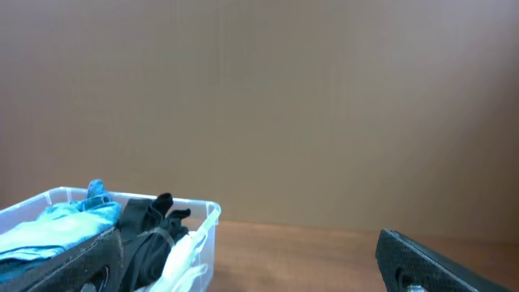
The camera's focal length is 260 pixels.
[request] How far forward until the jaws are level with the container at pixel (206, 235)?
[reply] 24.6 centimetres
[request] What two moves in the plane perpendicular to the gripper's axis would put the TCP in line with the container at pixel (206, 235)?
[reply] 8.2 centimetres left, then 23.2 centimetres down
